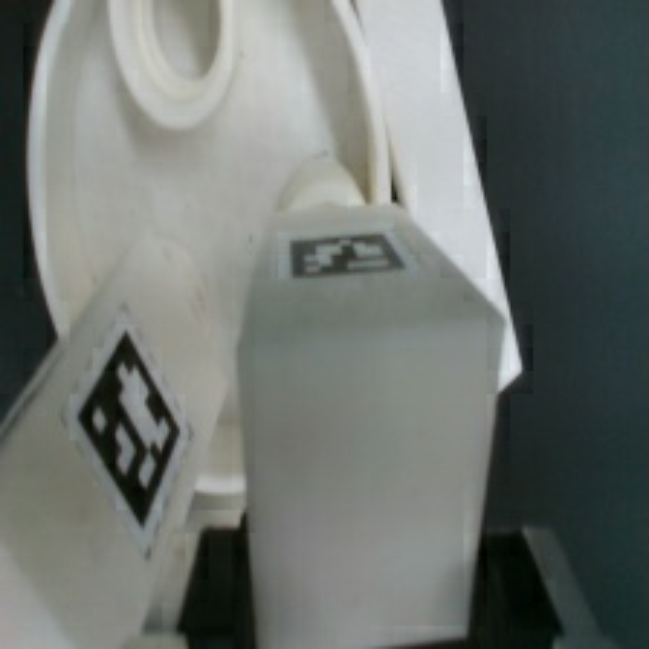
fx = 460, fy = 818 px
From where this photo was taken, how far away is the round seat disc located at (73, 247)? Use inches. Round it.
Answer:
6 in
What's the range from the camera to point (566, 262)? Use inches. Round it.
Answer:
7 in
How much distance lies between the round seat disc located at (73, 247) and point (630, 33), point to point? Use inches. Round it.
Answer:
7 in
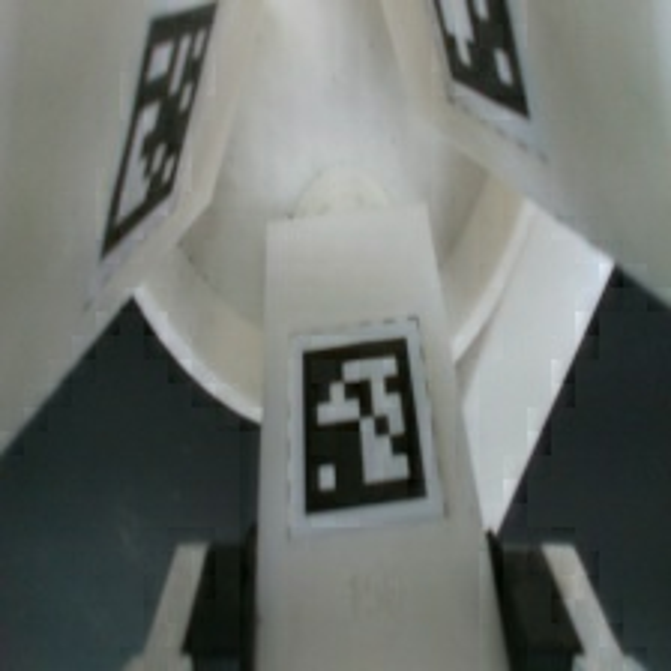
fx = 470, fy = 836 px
From where this photo was taken, how far away is the round seat located at (205, 336)? Use inches. Round it.
Answer:
5 in
What's the range from the camera to point (136, 447)? Use inches. Round it.
Answer:
6 in
How much distance lies between the round seat located at (205, 336) and point (184, 486), point to point? Use inches. Round it.
Answer:
2 in
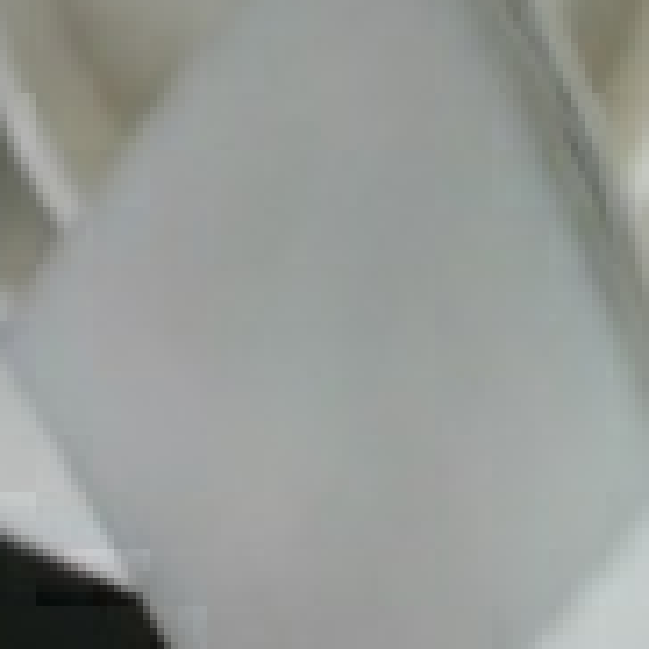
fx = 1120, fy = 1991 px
From where this photo was taken, how far away is point (581, 388)? Use inches. Round it.
Answer:
3 in
What's the range from the camera to point (210, 360)? Use inches. Round it.
Answer:
3 in
